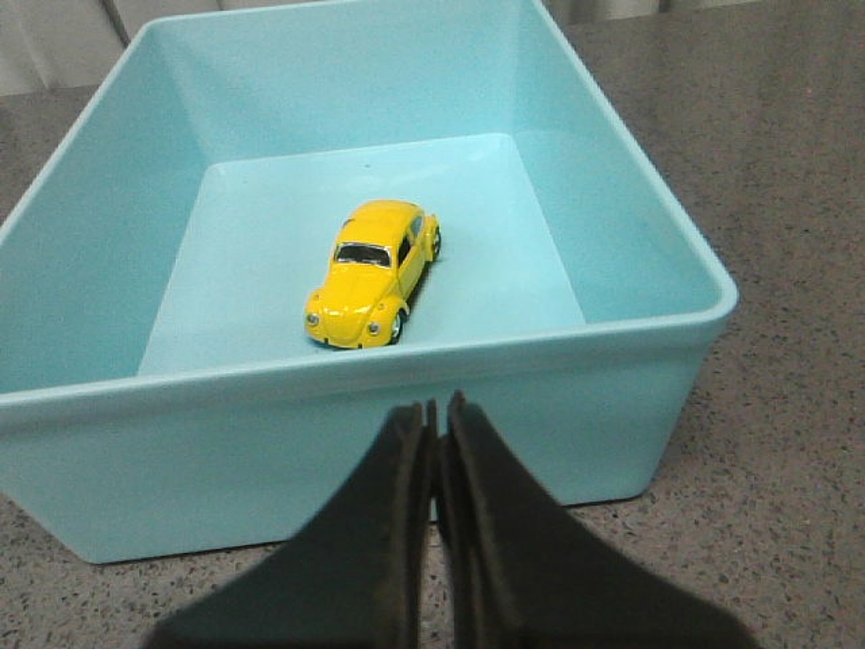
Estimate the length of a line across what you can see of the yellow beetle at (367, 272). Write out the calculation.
Actual size ≈ 4.4 cm
Endpoints: (331, 256), (410, 293)
Size in the image = √((410 − 331)² + (293 − 256)²) = 87 px
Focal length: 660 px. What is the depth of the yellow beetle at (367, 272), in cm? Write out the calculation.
Distance = focal length × actual size / size in the image = 660 × 4.4 / 87 = 33.4 cm
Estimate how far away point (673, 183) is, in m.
0.421
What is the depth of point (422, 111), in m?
0.462
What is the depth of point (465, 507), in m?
0.093
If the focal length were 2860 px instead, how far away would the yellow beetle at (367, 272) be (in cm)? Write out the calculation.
Distance = focal length × actual size / size in the image = 2860 × 4.4 / 87 = 144.6 cm
